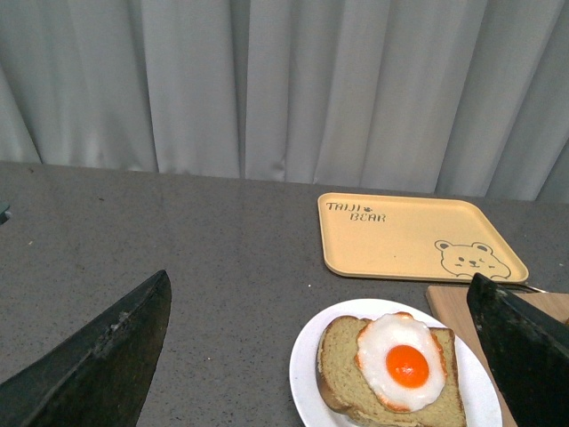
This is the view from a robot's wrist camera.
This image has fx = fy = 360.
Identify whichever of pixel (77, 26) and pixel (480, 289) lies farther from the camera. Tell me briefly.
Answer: Pixel (77, 26), I'd say.
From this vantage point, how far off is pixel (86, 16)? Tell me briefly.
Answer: Its depth is about 57.5 cm.
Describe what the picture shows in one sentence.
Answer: A gripper's two dark fingers reach in over a dark grey table holding a white plate with a slice of bread topped by a fried egg, a pale orange tray with a bear drawing, and part of a wooden board, with a light grey curtain behind.
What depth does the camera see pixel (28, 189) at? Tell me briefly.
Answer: The camera is 66.8 cm from pixel (28, 189).
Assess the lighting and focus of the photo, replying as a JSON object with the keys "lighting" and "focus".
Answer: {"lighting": "even and soft", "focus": "mostly sharp"}
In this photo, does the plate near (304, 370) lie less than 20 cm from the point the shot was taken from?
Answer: no
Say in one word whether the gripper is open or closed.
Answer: Open
